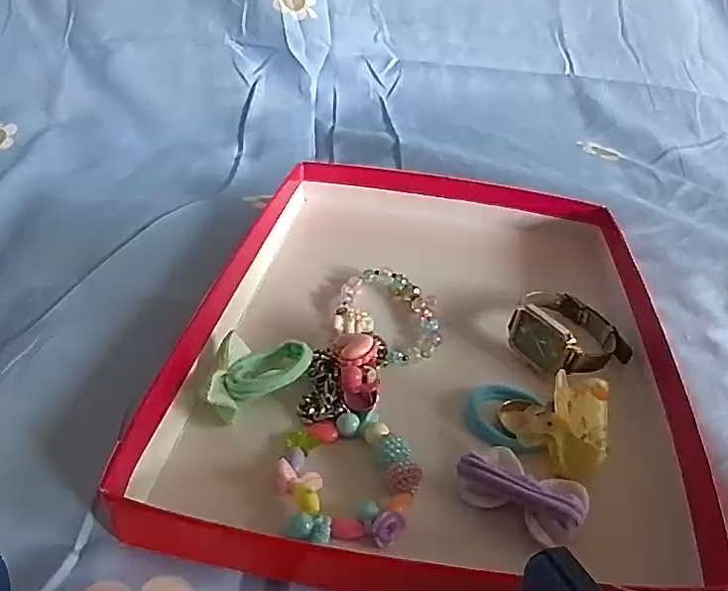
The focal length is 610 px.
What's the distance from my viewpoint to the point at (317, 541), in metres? 0.192 metres from the camera.
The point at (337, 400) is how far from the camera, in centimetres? I'd estimate 24.9 centimetres.
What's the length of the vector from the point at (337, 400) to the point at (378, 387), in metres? Looks like 0.025 metres.
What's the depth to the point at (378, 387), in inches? That's 10.5 inches.
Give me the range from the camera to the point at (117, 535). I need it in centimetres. It's about 18.5 centimetres away.
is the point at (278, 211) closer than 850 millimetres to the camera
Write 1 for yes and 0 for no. 1
